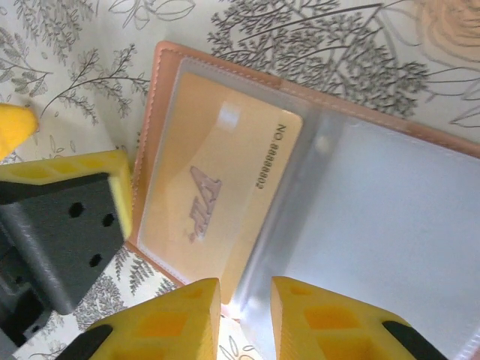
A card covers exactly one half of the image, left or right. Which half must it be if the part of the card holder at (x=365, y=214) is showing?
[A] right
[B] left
B
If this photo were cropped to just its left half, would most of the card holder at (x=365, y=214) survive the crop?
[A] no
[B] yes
A
